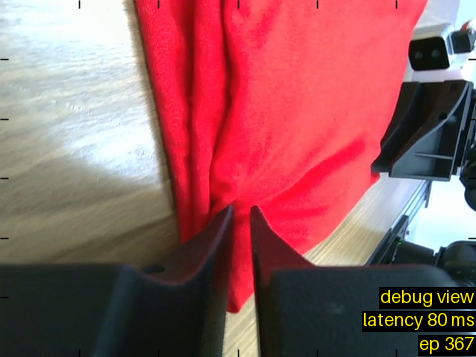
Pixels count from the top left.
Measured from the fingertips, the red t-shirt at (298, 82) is 0.073 meters away.
